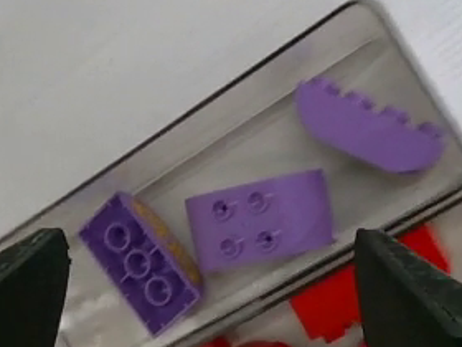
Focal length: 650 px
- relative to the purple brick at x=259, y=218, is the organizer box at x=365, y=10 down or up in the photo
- up
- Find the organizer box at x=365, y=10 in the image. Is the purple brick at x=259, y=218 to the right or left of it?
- left
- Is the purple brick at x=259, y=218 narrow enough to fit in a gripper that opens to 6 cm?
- yes
